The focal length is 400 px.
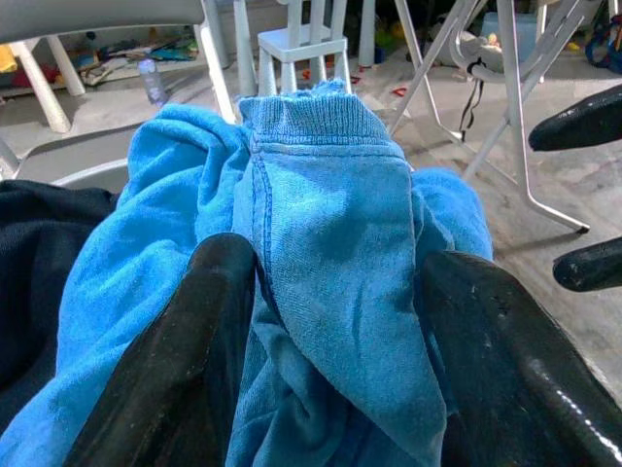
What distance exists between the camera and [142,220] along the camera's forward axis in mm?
152

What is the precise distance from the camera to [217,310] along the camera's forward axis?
6.7 cm

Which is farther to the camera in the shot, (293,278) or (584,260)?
(584,260)

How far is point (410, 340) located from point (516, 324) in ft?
0.10

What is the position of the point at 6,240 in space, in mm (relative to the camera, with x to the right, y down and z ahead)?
(-127, 4, 161)

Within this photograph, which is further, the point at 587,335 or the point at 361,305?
the point at 587,335

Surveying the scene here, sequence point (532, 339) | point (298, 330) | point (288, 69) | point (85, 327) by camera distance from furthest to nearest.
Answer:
point (288, 69) → point (85, 327) → point (298, 330) → point (532, 339)

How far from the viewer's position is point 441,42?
0.98 metres

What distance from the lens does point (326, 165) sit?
0.10 metres

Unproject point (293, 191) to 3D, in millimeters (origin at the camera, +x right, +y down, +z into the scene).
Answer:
(-5, -11, 102)

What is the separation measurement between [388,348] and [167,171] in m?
0.13

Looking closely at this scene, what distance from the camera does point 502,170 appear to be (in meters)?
1.19

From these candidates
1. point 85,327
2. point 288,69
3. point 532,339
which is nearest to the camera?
point 532,339

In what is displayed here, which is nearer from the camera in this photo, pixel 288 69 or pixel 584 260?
pixel 584 260

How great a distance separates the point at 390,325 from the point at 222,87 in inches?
28.73

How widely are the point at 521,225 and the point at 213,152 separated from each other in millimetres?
1037

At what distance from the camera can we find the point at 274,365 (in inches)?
3.96

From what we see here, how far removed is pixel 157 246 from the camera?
14.7cm

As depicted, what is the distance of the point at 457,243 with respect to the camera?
12.7cm

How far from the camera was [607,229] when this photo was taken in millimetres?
1006

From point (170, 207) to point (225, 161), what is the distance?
0.095 ft

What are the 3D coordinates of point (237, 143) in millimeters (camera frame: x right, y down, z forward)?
(-30, -35, 156)

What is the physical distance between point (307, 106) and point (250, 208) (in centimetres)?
3.2
